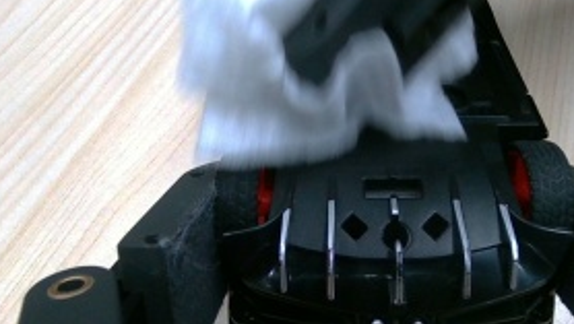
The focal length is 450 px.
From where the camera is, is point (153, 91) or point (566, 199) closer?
point (566, 199)

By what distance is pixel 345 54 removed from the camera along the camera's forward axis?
7.7 cm

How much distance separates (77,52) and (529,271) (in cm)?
17.9

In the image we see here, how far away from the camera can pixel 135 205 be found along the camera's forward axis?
0.468ft

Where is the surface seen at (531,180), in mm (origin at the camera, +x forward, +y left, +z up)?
(71, -42, -3)

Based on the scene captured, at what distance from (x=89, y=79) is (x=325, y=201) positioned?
13.4 cm

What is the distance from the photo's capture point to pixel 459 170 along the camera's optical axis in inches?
2.93

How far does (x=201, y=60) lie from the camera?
7.7 cm

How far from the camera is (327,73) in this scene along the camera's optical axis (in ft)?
0.253

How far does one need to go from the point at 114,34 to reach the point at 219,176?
0.133 m

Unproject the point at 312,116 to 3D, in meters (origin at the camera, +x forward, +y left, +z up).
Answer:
(0.081, -0.005, 0.008)

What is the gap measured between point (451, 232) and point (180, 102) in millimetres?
118

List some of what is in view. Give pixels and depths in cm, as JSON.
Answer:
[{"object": "black toy car", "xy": [395, 252], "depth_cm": 6.7}]

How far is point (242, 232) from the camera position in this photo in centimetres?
7.5

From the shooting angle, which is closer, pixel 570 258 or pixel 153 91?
pixel 570 258

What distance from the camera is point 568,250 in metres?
0.074

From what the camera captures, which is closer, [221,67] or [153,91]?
[221,67]

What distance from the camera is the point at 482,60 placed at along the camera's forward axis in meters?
0.094
